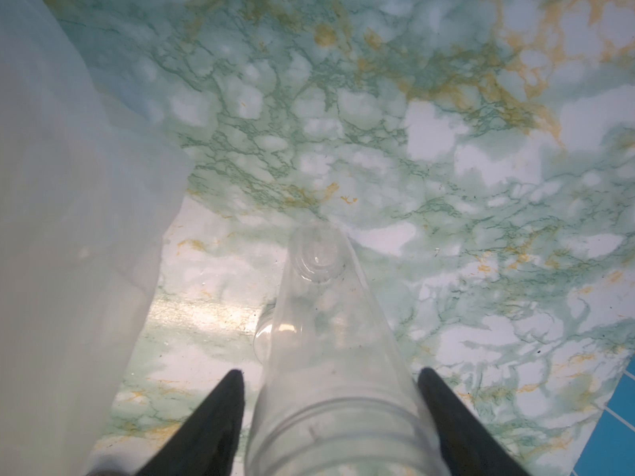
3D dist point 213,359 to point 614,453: 53.1 cm.
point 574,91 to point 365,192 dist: 19.3 cm.
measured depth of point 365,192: 21.9 cm.
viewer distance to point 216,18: 17.6 cm.
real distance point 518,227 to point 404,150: 13.5 cm.
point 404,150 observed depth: 21.3 cm.
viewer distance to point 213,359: 24.7 cm.
